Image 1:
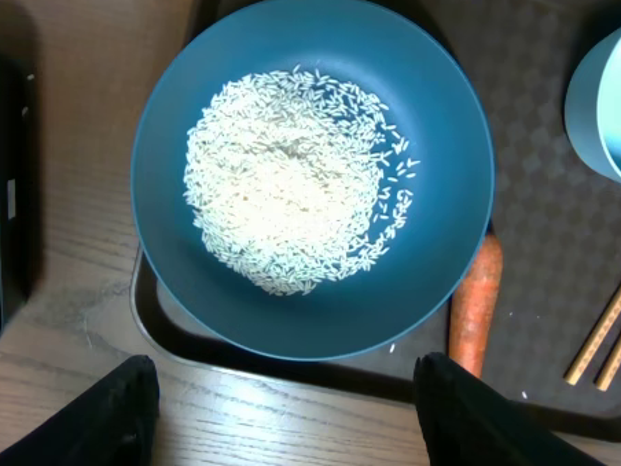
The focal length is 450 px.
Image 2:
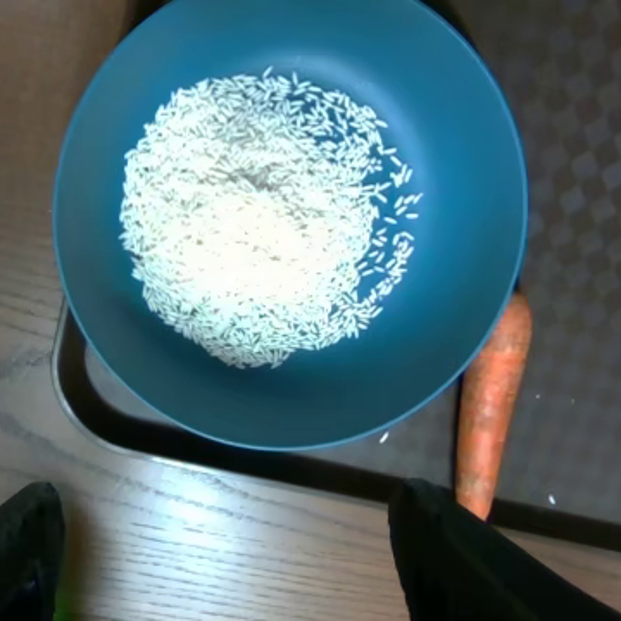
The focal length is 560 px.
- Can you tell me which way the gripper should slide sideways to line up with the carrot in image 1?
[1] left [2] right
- 2
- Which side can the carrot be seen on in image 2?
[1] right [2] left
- 1
